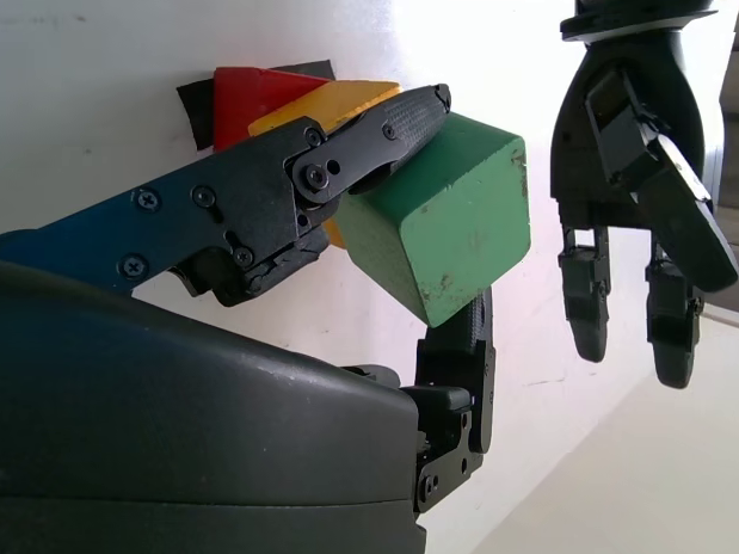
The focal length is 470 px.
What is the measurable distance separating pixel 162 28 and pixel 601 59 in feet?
0.743

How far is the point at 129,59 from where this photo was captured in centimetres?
20.5

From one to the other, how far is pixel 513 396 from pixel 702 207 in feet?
1.240

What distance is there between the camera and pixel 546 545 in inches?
24.74

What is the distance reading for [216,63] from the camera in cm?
22.8

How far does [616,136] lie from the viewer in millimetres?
235

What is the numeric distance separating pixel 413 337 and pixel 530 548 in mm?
436

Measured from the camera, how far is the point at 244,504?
0.064m

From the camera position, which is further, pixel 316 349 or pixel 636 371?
pixel 636 371

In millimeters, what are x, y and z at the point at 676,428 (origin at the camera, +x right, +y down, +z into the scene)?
(492, 242, 733)

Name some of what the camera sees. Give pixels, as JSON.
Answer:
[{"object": "green block", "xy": [447, 215]}]

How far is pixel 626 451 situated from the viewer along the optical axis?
0.716 m

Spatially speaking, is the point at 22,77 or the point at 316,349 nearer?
the point at 22,77

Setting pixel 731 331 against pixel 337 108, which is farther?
pixel 731 331

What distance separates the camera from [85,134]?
0.668 feet

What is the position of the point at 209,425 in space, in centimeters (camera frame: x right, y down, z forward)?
(-2.1, 1.9, 6.1)

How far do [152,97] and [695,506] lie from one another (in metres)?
0.799

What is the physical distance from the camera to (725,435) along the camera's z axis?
27.81 inches
